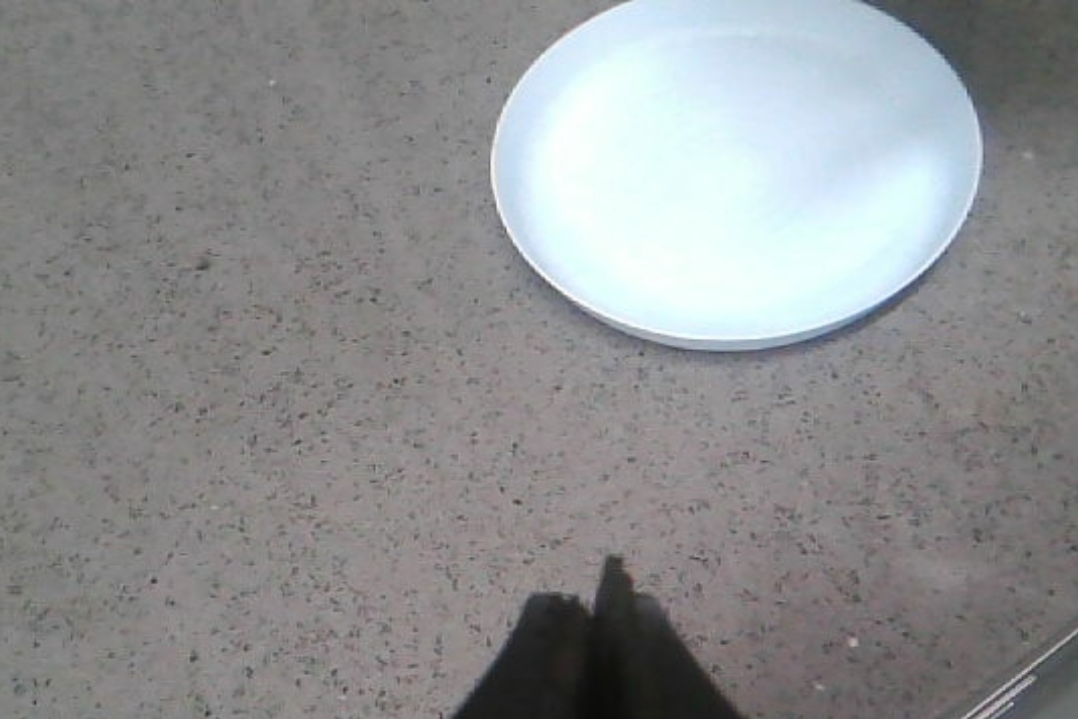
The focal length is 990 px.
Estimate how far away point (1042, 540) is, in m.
0.305
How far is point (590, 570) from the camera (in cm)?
31.6
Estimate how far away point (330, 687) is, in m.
0.307
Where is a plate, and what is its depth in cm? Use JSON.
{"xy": [727, 172], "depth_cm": 38.8}
